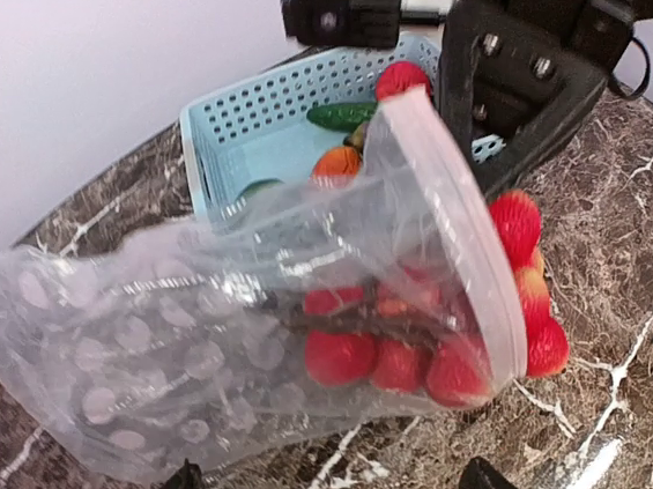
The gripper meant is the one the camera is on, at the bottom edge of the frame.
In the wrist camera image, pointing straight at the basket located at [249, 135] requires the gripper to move up.
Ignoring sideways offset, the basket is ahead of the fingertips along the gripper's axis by 0.411 m.
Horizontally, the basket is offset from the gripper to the left.
